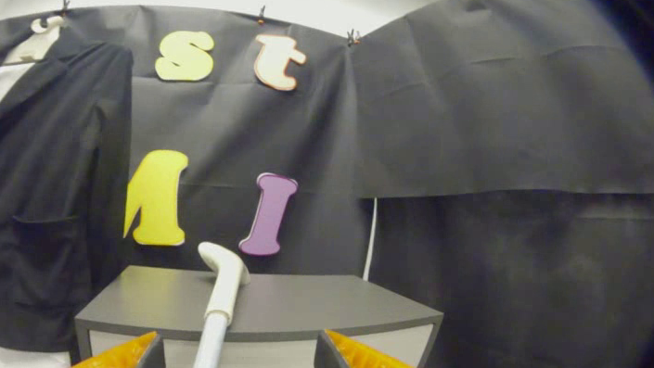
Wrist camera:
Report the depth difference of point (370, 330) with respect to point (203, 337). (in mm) 112 mm more distance.
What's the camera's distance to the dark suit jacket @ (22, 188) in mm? It's about 257 mm away.
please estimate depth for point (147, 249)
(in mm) Approximately 734 mm.
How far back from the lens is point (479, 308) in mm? 651 mm, roughly.
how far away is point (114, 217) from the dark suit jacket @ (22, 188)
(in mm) roughly 169 mm
